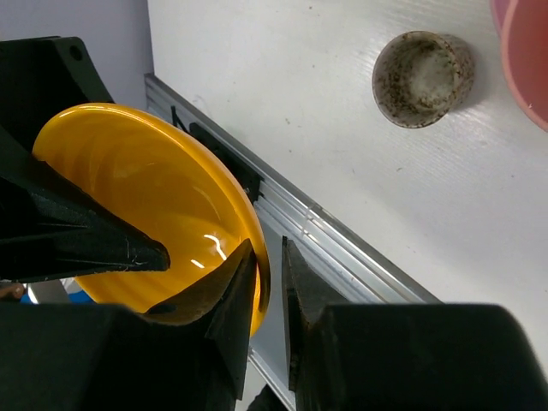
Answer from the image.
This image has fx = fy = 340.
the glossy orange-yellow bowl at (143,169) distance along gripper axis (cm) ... 4
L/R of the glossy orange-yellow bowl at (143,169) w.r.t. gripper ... left
